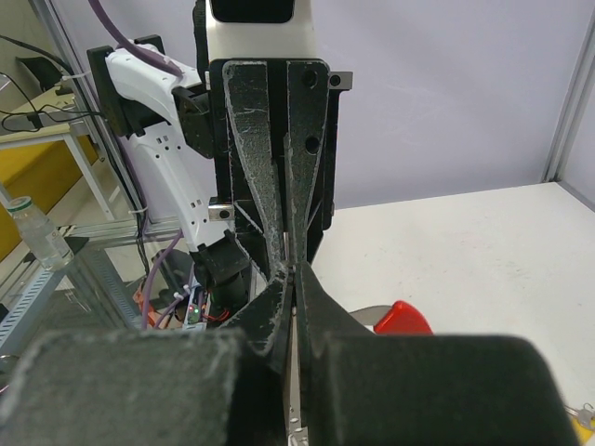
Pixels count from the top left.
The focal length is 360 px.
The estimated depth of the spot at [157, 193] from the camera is 0.875 m.
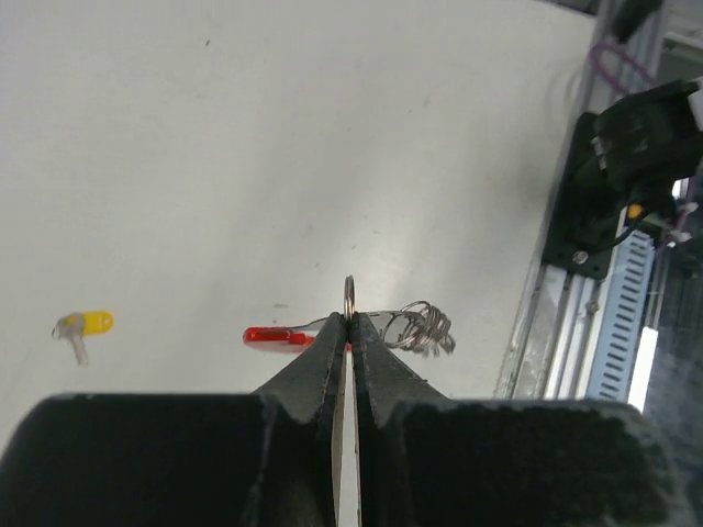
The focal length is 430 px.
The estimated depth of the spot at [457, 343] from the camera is 0.438 m.
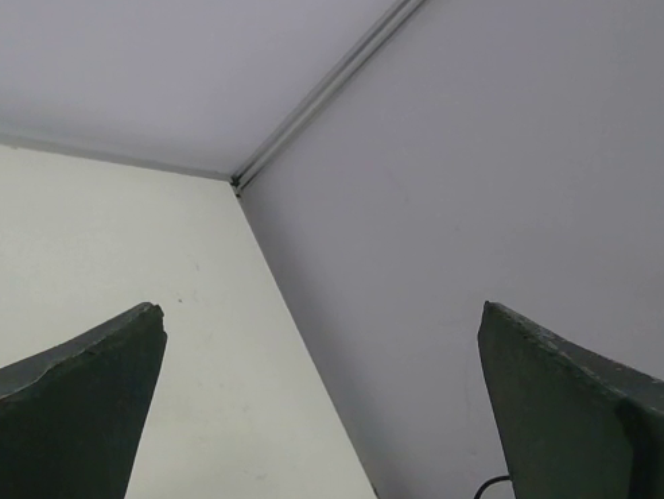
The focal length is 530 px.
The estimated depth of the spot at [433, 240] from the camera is 0.836 m.
